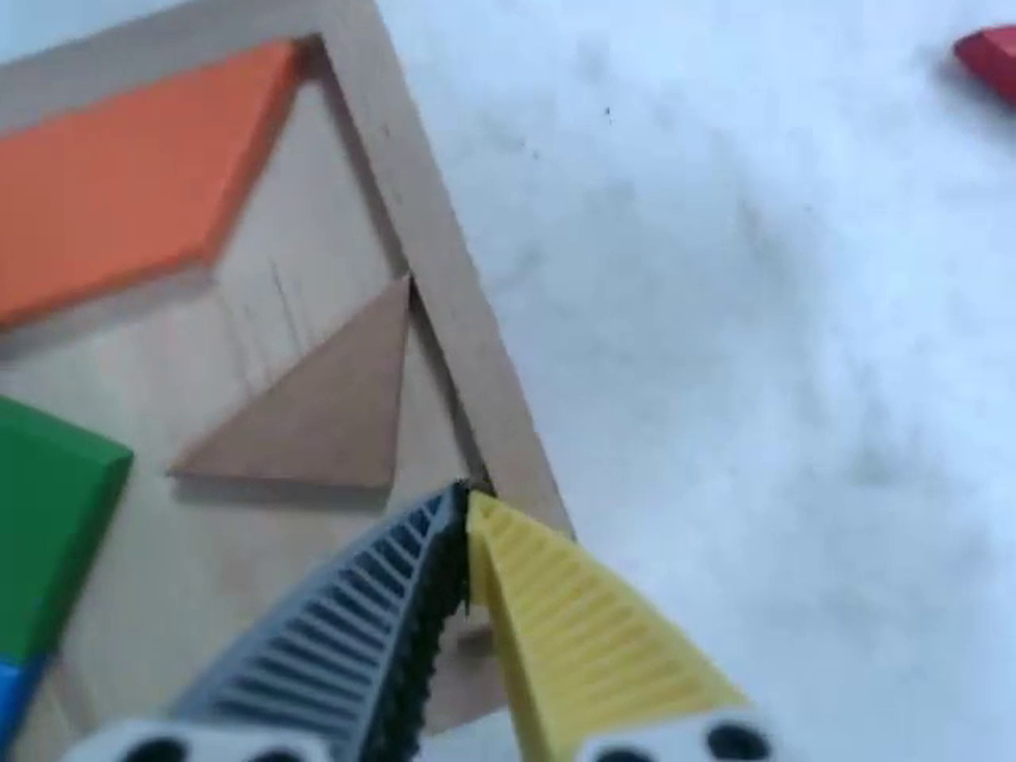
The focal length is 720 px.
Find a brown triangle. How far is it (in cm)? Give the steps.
Location: (319, 413)
Opposite edges: (286, 372), (384, 493)
Size in the image = sqrt((384 - 286)^2 + (493 - 372)^2) = 156 px
Physical size ≈ 2.6 cm
Distance from the camera = focal length * physical size / size in the image = 720 * 2.6 / 156 = 12.0 cm
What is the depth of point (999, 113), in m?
0.129
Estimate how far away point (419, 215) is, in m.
0.117
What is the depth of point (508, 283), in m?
0.125
